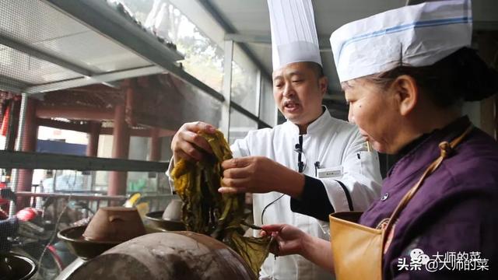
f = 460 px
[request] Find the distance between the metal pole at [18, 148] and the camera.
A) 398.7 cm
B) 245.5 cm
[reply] A) 398.7 cm
